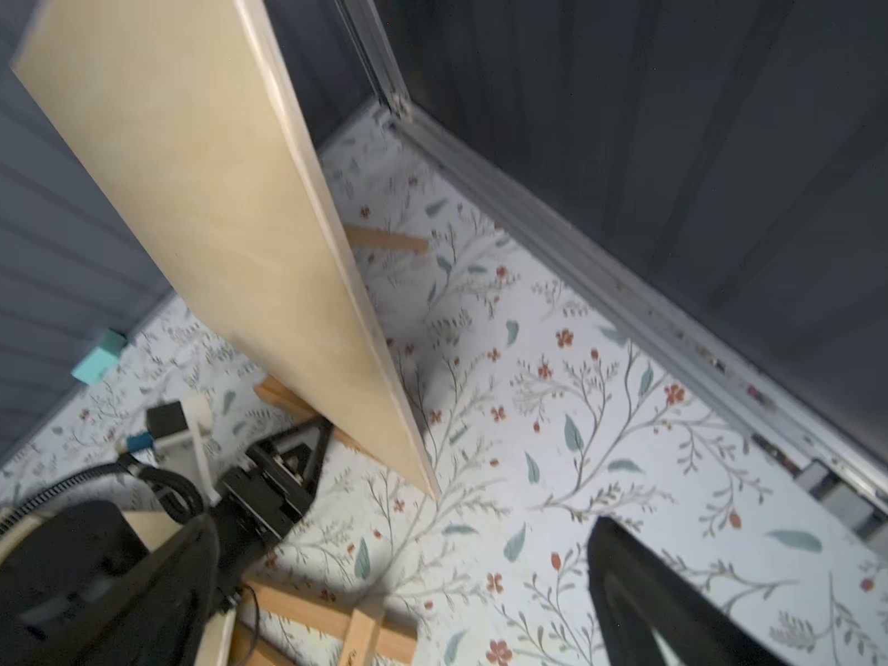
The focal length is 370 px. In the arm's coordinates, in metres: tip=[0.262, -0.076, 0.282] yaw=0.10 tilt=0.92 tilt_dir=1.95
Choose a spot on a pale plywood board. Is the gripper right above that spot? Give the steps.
Pale plywood board: at (158, 81)
Going straight down, the gripper lands at: (511, 511)
Gap right in the image ≈ -0.091 m
Gap up in the image ≈ 0.150 m
Image right, in the arm's axes = (cos(yaw), sin(yaw)) = (cos(0.10), sin(0.10)) = (0.995, 0.100)
Image up, in the arm's axes = (-sin(yaw), cos(yaw)) = (-0.100, 0.995)
Move = gap right × image right + gap up × image up = -0.091 × (0.995, 0.100) + 0.150 × (-0.100, 0.995) = (-0.106, 0.140) m
Target = tip + move = (0.262, -0.076) + (-0.106, 0.140) = (0.156, 0.064) m
Distance to move = √((-0.106)² + 0.140²) = 0.176 m
Lined up (within 0.02 m)? 0.176 ≥ 0.02, so no
